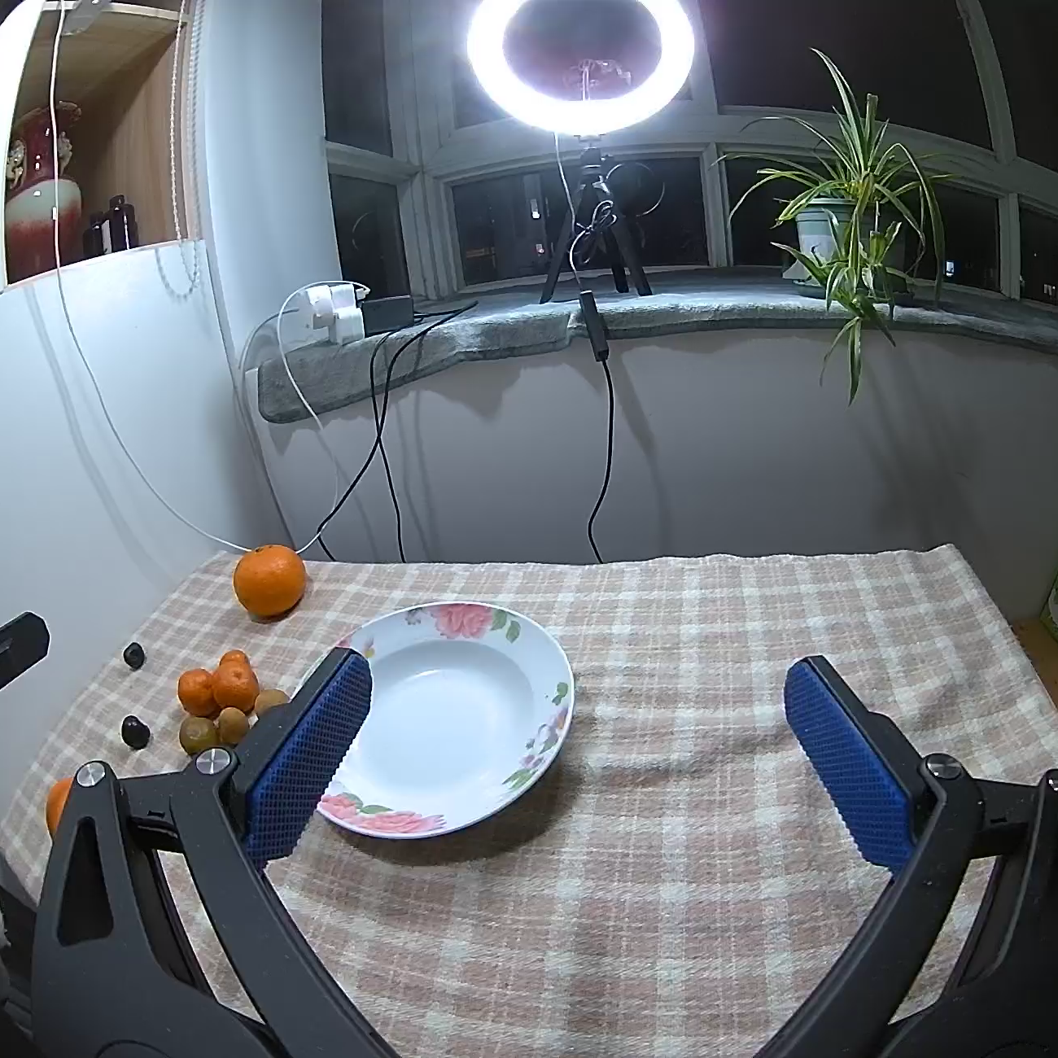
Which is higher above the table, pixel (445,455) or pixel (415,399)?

Pixel (415,399) is higher.

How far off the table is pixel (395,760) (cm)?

Its height is 0.0 cm.

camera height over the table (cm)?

The camera is at 24.0 cm.

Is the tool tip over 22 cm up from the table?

No.

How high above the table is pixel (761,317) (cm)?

It's 17.9 cm up.

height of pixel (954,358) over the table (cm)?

It's 14.8 cm up.

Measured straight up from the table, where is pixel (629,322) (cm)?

It's 17.8 cm up.

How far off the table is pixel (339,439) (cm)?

Its height is 7.9 cm.

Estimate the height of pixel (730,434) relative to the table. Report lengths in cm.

It's 5.5 cm up.

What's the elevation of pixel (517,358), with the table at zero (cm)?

It's 15.0 cm up.

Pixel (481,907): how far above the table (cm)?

Its height is 0.0 cm.

